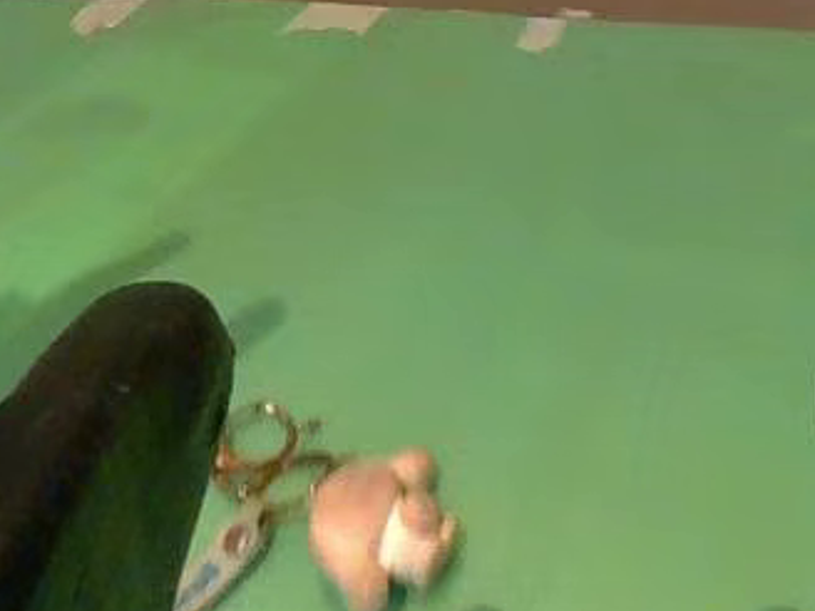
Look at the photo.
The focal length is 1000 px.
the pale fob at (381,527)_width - 35 mm
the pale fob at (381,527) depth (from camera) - 257 mm
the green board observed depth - 352 mm
